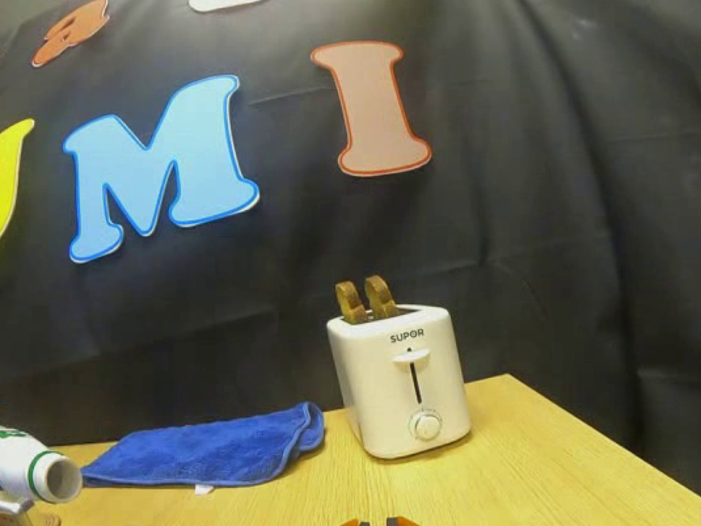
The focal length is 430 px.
The creased black cloth wall at (638, 188) is less than 200 millimeters from camera, true? Answer: Nope
How far is the spot at (74, 373) from me, looking through this camera? Answer: 620 millimeters
What's the distance from my viewpoint to the spot at (357, 41)? Answer: 725 millimeters
How far is the spot at (502, 168) from me, looking through this camera? Answer: 681 millimeters
Can you estimate how far the creased black cloth wall at (638, 188) is from the spot at (502, 168)? Answer: 247 millimeters
From where this photo was taken, how far away is the spot at (265, 319)? Answer: 651 millimeters
how about the spot at (436, 169), is it farther than 300 millimeters from the camera Answer: Yep
From this vantage point, how far off is the spot at (29, 261)? Answer: 636 millimeters
